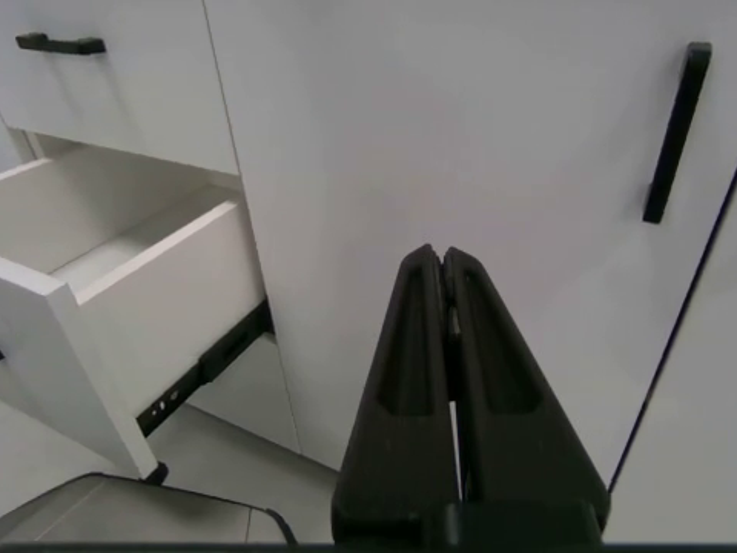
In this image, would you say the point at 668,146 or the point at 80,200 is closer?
the point at 668,146

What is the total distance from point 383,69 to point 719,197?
241mm

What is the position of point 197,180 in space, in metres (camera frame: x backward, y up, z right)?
(-0.850, 0.160, -0.283)

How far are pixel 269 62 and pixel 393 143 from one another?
0.119m

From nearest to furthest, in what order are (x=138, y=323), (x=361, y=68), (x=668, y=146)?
1. (x=668, y=146)
2. (x=361, y=68)
3. (x=138, y=323)

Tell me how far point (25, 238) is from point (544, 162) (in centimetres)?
63.5

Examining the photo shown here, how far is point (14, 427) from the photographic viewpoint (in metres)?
0.930

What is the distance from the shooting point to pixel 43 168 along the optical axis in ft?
2.138

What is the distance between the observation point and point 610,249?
13.92 inches

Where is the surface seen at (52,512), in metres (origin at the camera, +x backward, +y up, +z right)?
(-0.580, -0.263, -0.351)

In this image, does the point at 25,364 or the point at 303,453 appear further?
the point at 303,453

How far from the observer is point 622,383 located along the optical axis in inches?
16.33

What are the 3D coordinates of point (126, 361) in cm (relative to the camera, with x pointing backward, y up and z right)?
(-45.6, -7.5, -21.3)

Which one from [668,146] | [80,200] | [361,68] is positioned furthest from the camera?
[80,200]

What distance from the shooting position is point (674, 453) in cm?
43.2

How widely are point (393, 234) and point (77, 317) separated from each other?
254 millimetres

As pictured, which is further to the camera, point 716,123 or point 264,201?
point 264,201

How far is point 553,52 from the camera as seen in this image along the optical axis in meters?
0.300

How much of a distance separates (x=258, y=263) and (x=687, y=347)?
430mm

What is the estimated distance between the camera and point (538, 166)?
0.344 metres

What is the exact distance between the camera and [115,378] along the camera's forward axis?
45.2 cm

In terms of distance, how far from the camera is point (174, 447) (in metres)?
0.856

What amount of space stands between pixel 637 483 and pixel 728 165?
1.085 feet
